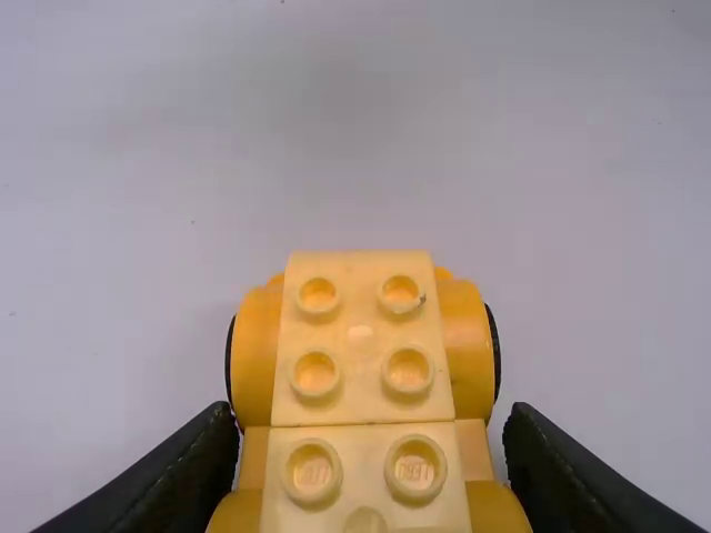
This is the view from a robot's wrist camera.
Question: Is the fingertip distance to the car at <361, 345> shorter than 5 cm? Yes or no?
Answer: yes

